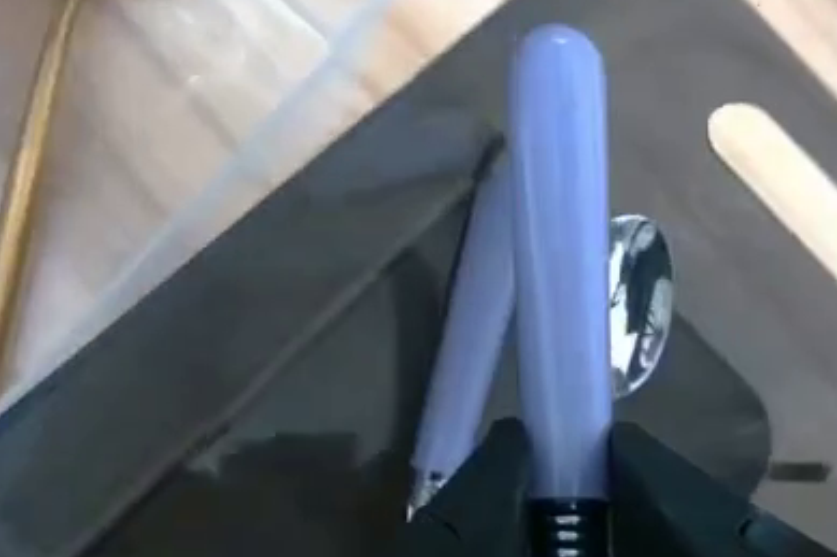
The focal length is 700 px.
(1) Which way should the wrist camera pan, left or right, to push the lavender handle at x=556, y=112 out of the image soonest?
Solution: left
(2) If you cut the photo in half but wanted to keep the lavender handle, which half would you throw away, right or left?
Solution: left
